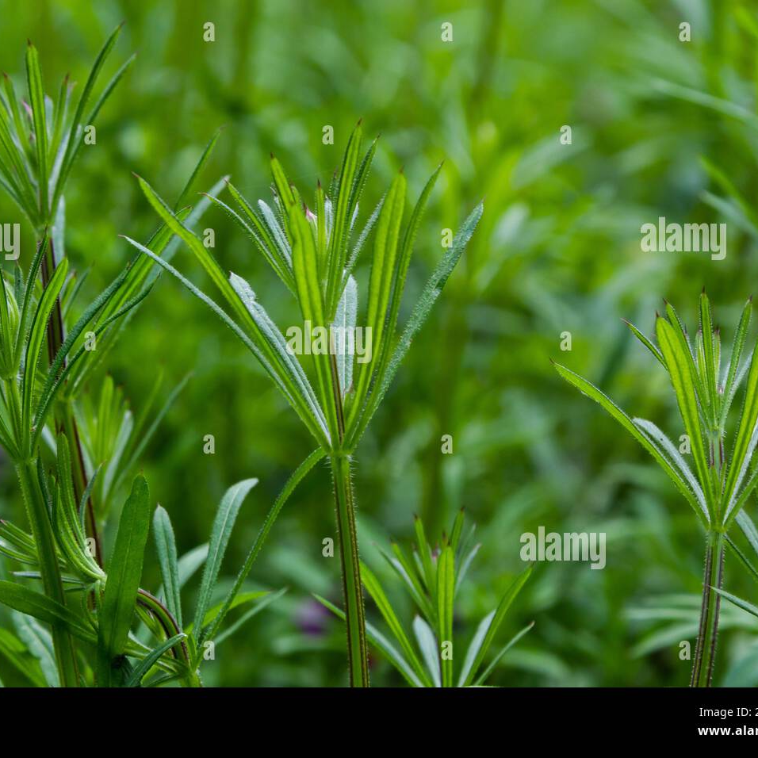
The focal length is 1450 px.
How far back from the lens is point (302,277)? Tell me briefly.
Somewhere near 27.1 cm.
Q: distance between the hairy stem at (68,415) and the young plant sprout at (330,312)? Tell me briefly.
6.4 cm or so.
does the hairy stem at (68,415) sit further than 61 cm away from the lens
Return a boolean.
false
Range to the young plant sprout at (330,312)? Tell me briefly.
Estimated at 27.8 cm.
I'd like to know the distance between point (36,179) and the tall weed stem at (350,569). Tell me briefly.
Just about 10.6 cm.
Distance from point (302,277) to point (327,418)? Answer in a sentence.
I'd say 2.8 cm.
